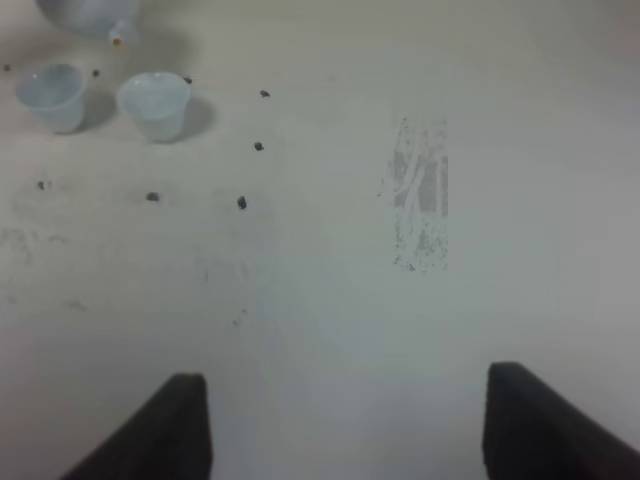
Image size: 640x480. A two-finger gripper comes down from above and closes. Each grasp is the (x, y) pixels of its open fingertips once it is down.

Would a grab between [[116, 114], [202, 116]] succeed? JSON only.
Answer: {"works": true}

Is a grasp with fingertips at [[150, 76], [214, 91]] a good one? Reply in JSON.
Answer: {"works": false, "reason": "misses"}

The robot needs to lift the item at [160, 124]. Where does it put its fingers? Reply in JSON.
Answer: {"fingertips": [[115, 124], [203, 105]]}

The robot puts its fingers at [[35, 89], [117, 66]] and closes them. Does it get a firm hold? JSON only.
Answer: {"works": false, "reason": "slips"}

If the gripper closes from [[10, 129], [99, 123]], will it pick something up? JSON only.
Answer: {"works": true}

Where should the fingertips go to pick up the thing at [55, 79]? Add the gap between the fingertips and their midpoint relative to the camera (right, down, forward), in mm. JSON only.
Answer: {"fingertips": [[16, 124], [104, 97]], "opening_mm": 89, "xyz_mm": [-272, -118, 531]}

